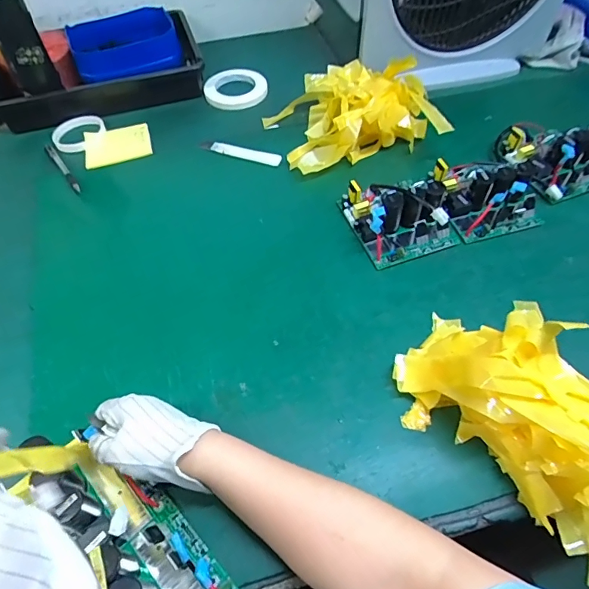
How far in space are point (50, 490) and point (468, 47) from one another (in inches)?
36.64

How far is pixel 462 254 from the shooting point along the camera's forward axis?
0.569 metres

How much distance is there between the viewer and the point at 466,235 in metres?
0.592

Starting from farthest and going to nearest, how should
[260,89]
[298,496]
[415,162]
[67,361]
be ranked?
[260,89] > [415,162] > [67,361] > [298,496]

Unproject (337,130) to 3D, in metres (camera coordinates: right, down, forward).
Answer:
(0.064, -0.244, 0.645)

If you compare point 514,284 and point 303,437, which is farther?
point 514,284

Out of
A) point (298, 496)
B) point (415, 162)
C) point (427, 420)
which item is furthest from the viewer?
point (415, 162)

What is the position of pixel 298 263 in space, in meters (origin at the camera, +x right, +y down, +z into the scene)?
(0.005, -0.041, 0.569)

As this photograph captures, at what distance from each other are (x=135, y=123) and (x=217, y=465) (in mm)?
659

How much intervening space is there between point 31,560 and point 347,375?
1.064ft

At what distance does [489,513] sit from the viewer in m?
0.399

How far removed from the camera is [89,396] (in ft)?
1.560

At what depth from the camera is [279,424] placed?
0.452 metres

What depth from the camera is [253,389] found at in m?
0.474

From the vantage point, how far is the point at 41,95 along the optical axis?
0.763 m

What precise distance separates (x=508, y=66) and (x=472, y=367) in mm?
729

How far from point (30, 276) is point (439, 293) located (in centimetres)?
53.3

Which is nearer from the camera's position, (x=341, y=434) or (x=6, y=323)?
(x=341, y=434)

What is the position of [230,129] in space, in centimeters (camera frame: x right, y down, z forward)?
(-11.1, -28.6, 75.1)

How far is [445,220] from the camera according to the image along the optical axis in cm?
54.1

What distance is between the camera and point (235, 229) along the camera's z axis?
0.622m

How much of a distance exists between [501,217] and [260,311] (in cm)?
35.5

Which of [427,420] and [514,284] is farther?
[514,284]
